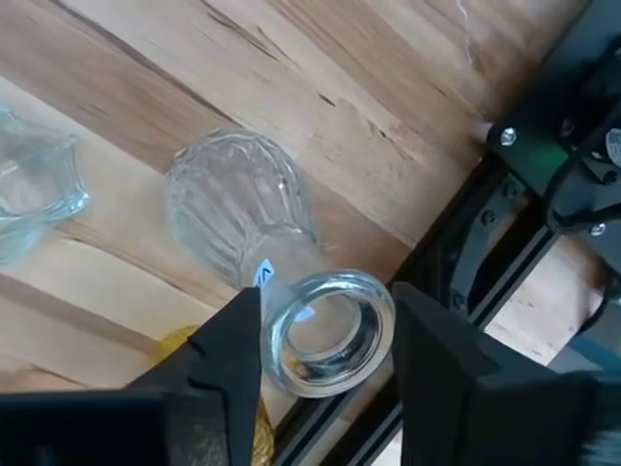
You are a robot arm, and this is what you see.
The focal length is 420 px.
What is the separation between the fingertips and the yellow vase at (x=264, y=442)?
0.121 m.
